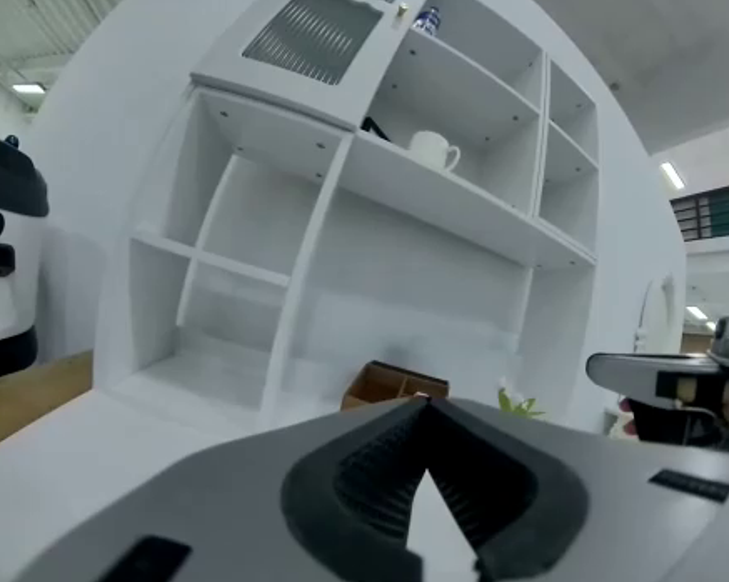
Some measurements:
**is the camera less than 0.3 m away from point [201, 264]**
Nope.

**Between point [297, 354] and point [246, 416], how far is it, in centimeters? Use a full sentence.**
The Euclidean distance from point [246, 416] to point [297, 354] measures 23.6 cm.

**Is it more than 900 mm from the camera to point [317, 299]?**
Nope.

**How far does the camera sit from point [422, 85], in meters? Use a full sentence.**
Along the camera's viewing axis, point [422, 85] is 0.520 m out.

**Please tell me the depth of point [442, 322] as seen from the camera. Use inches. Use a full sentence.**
In this image, the depth of point [442, 322] is roughly 27.4 in.

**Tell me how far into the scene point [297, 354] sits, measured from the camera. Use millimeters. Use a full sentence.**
Relative to the camera, point [297, 354] sits at a depth of 636 mm.

